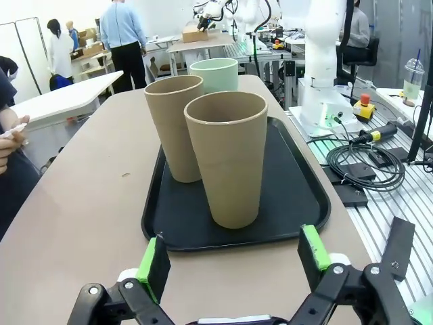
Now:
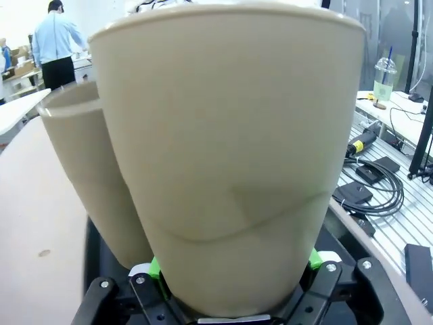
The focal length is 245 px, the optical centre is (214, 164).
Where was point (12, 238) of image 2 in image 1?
[103, 168]
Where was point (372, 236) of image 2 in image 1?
[365, 205]
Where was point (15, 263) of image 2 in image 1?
[105, 180]
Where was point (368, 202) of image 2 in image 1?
[371, 180]
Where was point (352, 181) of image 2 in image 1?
[361, 162]
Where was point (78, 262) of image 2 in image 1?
[148, 178]
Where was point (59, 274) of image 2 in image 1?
[135, 184]
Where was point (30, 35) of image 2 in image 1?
[96, 19]
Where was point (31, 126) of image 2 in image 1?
[111, 101]
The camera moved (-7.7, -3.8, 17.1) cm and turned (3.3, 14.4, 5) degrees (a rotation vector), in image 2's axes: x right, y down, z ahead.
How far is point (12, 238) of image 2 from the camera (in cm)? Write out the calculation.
Match in image 1: (103, 168)
Lens distortion: too large to triangulate
Depth ~ 22.9 cm
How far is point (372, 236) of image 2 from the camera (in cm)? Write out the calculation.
Match in image 1: (365, 205)
Lens distortion: too large to triangulate
Depth ~ 39.2 cm
